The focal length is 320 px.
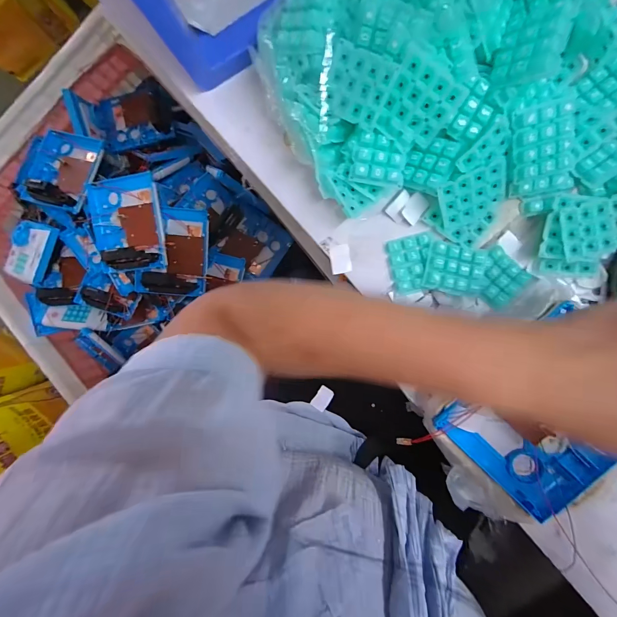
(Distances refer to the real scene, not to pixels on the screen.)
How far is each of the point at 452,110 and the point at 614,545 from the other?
0.463 m

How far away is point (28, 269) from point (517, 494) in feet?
3.039

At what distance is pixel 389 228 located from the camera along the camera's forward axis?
0.330 metres

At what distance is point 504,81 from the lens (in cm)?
26.1

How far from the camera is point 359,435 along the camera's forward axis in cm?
39.2

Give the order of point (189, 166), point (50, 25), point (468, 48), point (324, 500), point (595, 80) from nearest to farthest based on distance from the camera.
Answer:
point (324, 500) → point (468, 48) → point (595, 80) → point (189, 166) → point (50, 25)

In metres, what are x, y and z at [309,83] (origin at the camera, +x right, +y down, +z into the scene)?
(0.001, -0.208, 0.294)

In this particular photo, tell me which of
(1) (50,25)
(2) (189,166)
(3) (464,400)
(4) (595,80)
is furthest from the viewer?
(1) (50,25)

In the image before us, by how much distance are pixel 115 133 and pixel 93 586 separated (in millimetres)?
926

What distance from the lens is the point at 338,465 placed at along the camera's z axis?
276mm

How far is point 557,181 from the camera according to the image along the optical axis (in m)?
0.289

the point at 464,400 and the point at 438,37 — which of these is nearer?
the point at 464,400

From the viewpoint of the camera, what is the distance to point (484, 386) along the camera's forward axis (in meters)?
0.191

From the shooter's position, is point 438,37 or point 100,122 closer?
point 438,37

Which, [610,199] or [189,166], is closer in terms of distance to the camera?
[610,199]

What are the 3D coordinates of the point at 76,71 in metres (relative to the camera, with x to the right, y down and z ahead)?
(-0.500, -0.511, 0.685)

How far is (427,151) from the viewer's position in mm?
298

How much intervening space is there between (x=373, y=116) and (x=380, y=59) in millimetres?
39

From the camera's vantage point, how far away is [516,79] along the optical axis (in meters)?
0.256

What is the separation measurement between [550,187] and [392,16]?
202 mm

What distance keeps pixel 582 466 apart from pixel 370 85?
0.392 metres

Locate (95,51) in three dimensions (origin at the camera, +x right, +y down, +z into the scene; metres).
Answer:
(-0.453, -0.547, 0.677)

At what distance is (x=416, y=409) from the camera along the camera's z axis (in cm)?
34.1
